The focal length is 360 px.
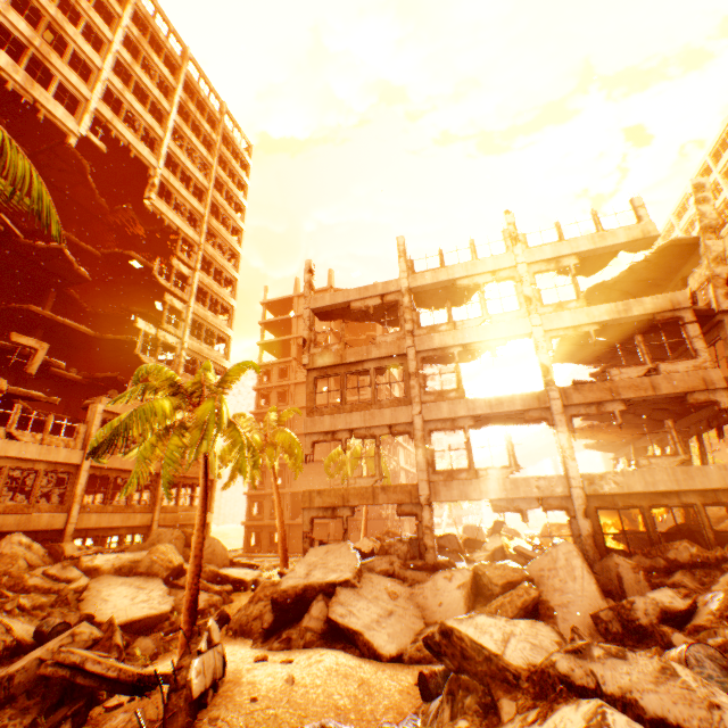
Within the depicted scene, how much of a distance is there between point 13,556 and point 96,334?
16.1m

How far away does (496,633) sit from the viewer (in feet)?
16.5

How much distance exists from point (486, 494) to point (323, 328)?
32931mm

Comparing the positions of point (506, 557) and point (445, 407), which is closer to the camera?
point (445, 407)

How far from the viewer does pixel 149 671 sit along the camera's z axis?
277 inches

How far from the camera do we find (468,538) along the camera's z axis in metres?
17.9

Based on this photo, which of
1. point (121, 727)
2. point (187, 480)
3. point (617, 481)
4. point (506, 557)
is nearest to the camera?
point (121, 727)

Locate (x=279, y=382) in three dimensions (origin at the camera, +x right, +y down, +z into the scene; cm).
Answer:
(-1036, 229, 4450)

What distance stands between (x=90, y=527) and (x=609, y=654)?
22942 mm

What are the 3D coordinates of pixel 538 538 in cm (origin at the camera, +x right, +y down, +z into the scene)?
(1097, 1097, 2288)

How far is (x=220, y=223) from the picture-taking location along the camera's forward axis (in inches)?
1308

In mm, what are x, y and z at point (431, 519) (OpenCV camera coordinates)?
(2420, 5552, 13016)

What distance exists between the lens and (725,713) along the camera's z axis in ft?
8.38

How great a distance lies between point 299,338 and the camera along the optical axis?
46.3 m

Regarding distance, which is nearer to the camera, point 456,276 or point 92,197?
point 456,276

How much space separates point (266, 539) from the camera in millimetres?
38406

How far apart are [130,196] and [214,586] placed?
29454 mm

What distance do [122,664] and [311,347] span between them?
12.5 meters

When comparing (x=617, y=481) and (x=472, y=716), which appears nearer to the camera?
(x=472, y=716)

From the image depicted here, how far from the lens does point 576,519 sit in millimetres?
11750

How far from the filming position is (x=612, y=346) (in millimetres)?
16281

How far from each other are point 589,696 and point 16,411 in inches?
871

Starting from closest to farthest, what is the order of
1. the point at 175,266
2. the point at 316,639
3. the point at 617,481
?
the point at 316,639 < the point at 617,481 < the point at 175,266
